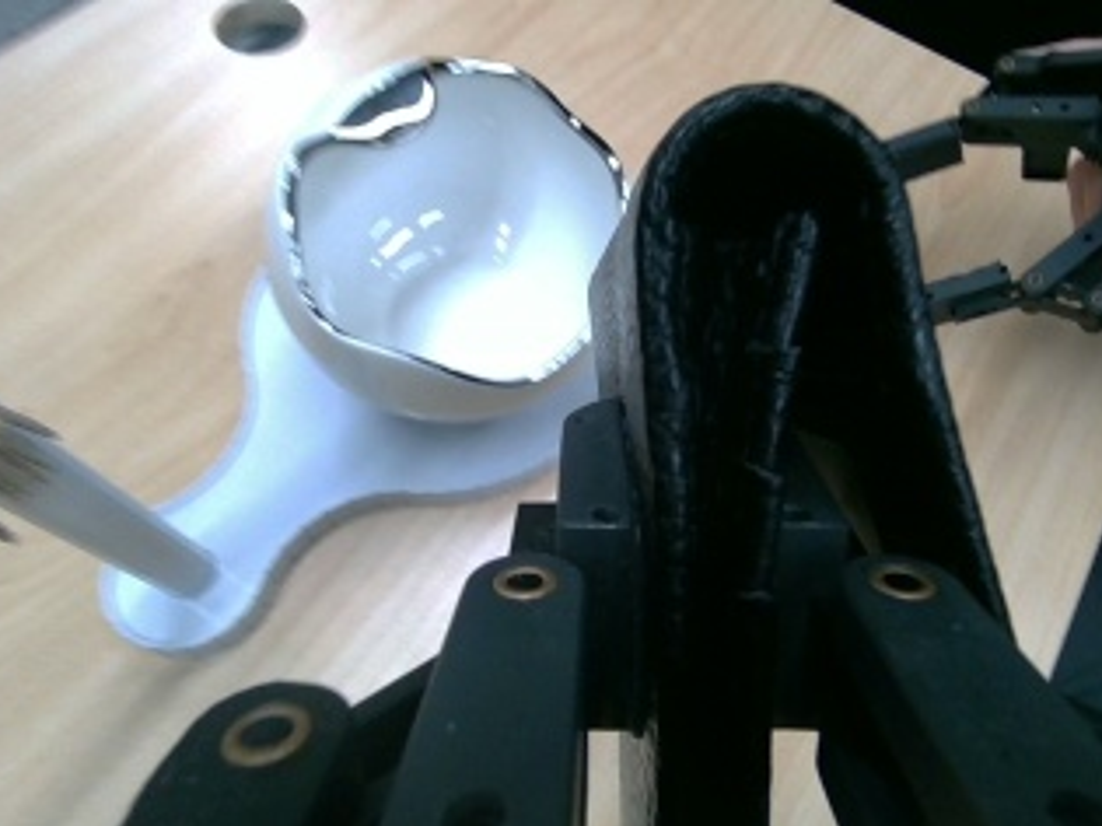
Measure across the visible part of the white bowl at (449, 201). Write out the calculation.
Actual size ≈ 13.3 cm
Edges: (399, 410), (482, 63)
Apparent size = √((482 - 399)² + (410 - 63)²) = 357 px
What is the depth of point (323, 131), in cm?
24.9
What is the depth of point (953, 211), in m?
0.414
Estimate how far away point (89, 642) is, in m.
0.280
